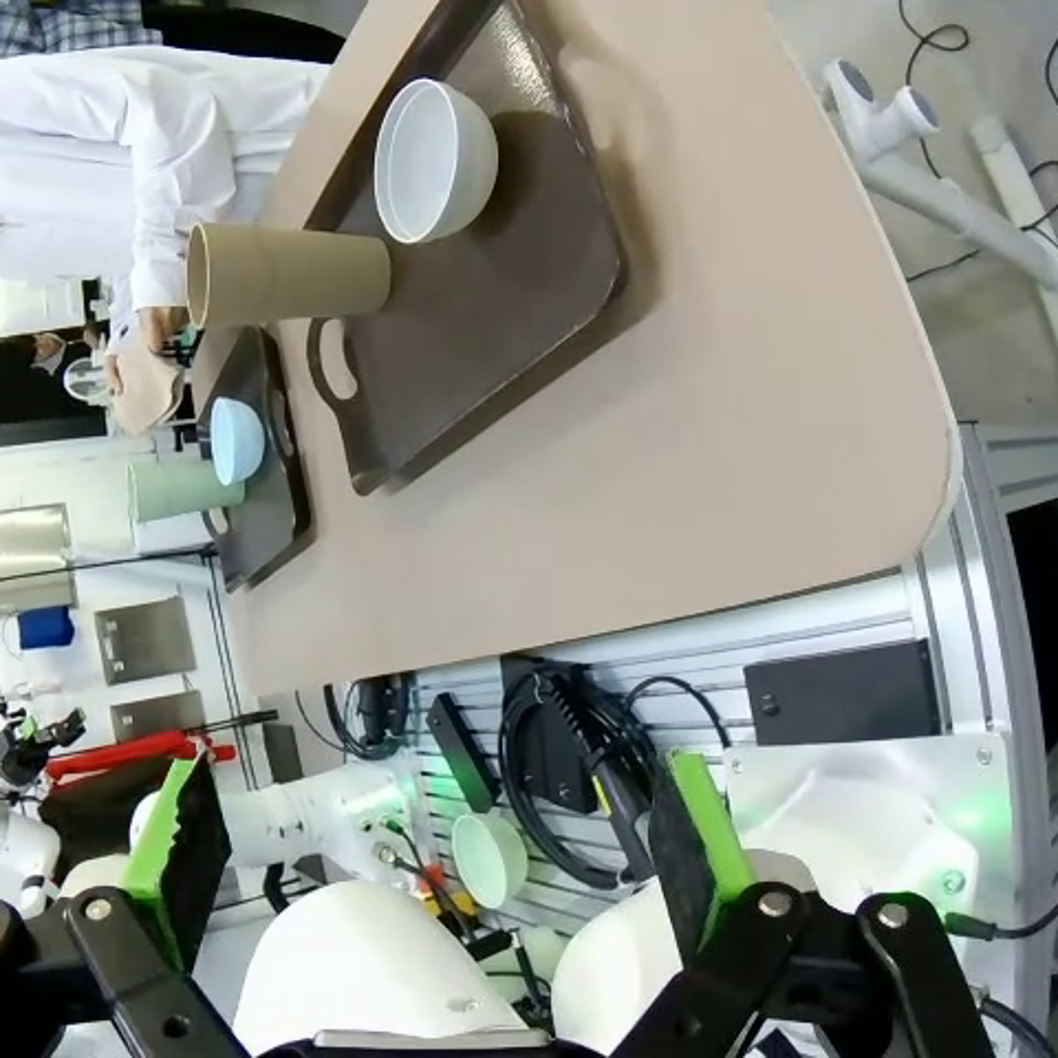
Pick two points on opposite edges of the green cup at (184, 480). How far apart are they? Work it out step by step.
Physical size ≈ 7.7 cm
Edge pixels: (181, 458), (189, 513)
Size in pixels = √((189 − 181)² + (513 − 458)²) = 56 px
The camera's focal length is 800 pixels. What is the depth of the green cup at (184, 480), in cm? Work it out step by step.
Depth = focal length × physical size / size in pixels = 800 × 7.7 / 56 = 110.0 cm
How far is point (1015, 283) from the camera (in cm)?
90.9
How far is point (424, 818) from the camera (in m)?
1.087
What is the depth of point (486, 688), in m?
0.923
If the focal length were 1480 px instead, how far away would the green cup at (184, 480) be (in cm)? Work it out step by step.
Depth = focal length × physical size / size in pixels = 1480 × 7.7 / 56 = 203.5 cm
